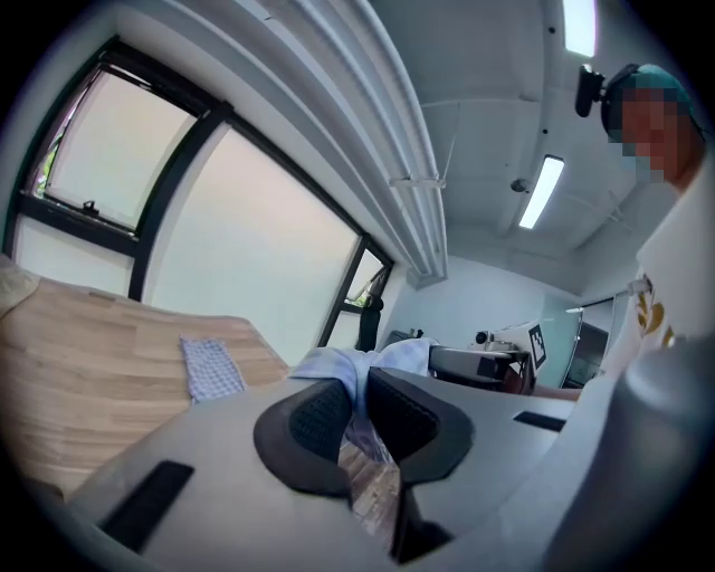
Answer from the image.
Q1. How far from the camera would you say pixel (322, 228) is (inches)? Roughly is fine. Just the number.
A1. 60

Q2. Do you think pixel (365, 131) or pixel (477, 260) is closer to the camera?
A2. pixel (365, 131)

Q3. Order pixel (402, 305) and pixel (358, 163) by distance to the camera: which is closest?
A3. pixel (358, 163)

Q4. Quick one: depth of pixel (220, 375) (inches)? Roughly is fine. Just the number.
A4. 14

Q5. What's the spatial distance between pixel (477, 260) and pixel (365, 131) (inches)? Roughly is fine. Just the number.
A5. 130

